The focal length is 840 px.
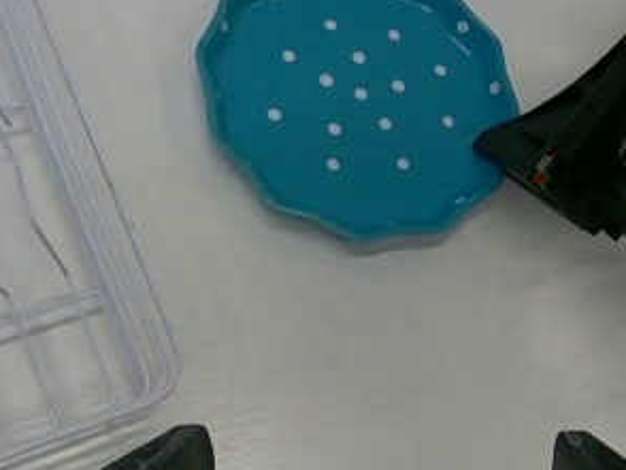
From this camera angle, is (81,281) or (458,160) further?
(458,160)

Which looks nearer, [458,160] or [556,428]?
[556,428]

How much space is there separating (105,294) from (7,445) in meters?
0.091

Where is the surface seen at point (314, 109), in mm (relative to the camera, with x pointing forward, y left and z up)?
(515, -2, 73)

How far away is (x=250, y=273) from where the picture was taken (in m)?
0.478

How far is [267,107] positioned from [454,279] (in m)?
0.150

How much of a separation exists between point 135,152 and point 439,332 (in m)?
0.201

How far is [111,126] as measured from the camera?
1.629 ft

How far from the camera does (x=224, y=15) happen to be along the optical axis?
51.7 centimetres

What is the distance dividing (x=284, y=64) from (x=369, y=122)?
61 mm

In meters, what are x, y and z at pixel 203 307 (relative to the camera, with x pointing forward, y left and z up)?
(0.466, 0.059, -0.041)

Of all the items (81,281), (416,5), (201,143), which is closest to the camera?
(81,281)

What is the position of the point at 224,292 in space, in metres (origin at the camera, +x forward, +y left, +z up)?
(0.471, 0.048, -0.033)

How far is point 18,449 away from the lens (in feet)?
1.365

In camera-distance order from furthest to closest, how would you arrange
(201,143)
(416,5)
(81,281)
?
1. (416,5)
2. (201,143)
3. (81,281)

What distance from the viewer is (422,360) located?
47.6 centimetres

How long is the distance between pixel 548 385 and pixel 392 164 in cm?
16.3

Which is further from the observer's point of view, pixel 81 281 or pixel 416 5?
pixel 416 5

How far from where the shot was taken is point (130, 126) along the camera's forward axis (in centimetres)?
49.9

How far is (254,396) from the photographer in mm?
452

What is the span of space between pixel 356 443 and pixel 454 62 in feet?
0.832

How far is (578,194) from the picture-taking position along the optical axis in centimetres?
44.5

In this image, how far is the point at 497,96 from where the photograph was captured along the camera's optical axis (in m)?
0.540
